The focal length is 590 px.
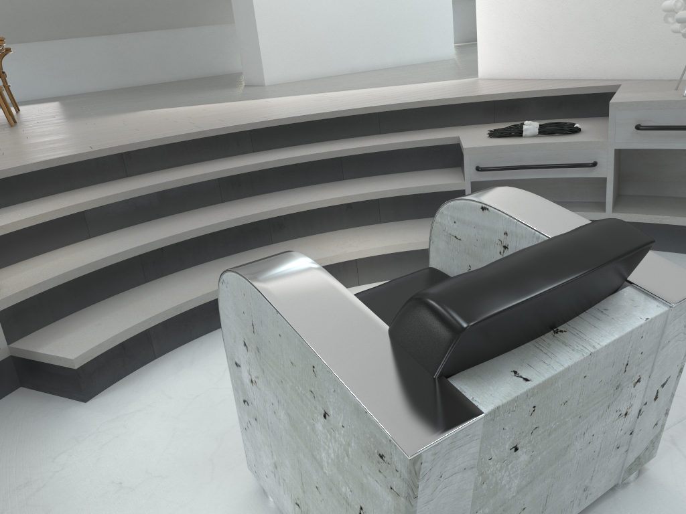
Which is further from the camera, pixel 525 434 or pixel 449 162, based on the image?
pixel 449 162

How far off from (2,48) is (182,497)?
6.23 m

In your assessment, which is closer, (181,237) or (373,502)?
(373,502)

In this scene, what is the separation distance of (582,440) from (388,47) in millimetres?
6677

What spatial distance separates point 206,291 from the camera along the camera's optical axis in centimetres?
245

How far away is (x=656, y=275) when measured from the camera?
125 cm

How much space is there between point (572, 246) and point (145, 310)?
1.76 meters

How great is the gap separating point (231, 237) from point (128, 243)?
47 centimetres

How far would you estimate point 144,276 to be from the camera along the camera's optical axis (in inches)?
102

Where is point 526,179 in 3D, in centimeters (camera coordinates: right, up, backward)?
(96, 31, -310)

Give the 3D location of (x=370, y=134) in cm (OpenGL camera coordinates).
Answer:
(16, 63, -361)

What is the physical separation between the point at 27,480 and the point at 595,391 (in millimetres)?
1551

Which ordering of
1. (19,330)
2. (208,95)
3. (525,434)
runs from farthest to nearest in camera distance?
1. (208,95)
2. (19,330)
3. (525,434)

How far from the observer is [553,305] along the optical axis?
99 centimetres

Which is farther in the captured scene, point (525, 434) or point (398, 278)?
point (398, 278)

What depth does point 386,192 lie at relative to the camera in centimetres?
301

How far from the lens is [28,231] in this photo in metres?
2.54

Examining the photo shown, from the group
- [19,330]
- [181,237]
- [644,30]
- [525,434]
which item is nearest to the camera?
[525,434]

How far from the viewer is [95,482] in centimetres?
166

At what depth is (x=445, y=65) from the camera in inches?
254

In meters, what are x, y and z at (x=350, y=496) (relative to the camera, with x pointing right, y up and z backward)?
(0.01, -0.45, -1.04)

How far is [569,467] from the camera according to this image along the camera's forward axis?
3.91 ft

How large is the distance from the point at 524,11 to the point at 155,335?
320 cm
